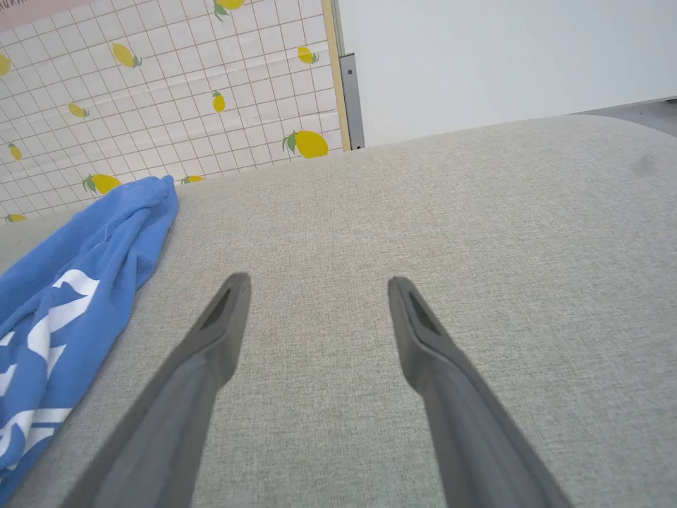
Query: I'd like to know which is nearer the camera: the lemon-print wall located at (136, 106) or the spot at pixel (251, 438).
Result: The spot at pixel (251, 438).
Query: If I'm looking through this camera, how far away is the spot at pixel (310, 20)? (in inches) Round it.
Result: 30 inches.
Query: Tell me by how much the spot at pixel (446, 113) is farther from the camera than the spot at pixel (261, 466). (in inches) Round it.
Result: 37 inches.
Query: Find the depth of the spot at pixel (210, 186). (in inches) Round it.
Result: 16 inches.
